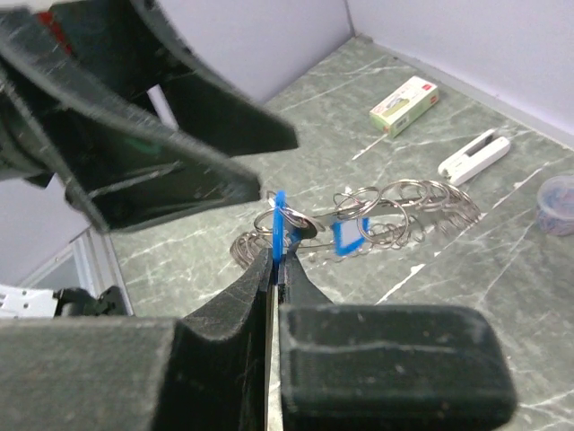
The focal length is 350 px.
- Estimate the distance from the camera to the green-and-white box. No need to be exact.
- Its depth is about 61 centimetres.
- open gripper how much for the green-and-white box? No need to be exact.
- Roughly 6 centimetres.
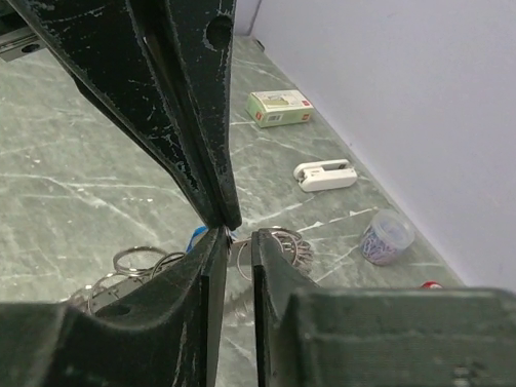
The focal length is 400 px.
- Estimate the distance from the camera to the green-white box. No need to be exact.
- Its depth is about 69 centimetres.
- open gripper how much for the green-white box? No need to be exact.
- Roughly 7 centimetres.
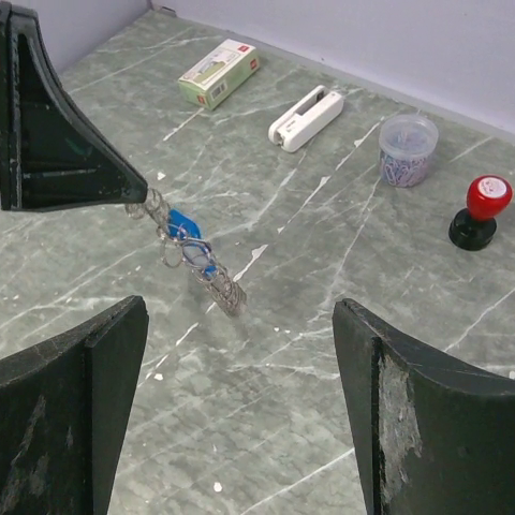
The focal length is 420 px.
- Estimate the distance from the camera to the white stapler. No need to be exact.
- Its depth is about 52 centimetres.
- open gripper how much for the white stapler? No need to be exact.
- Roughly 4 centimetres.
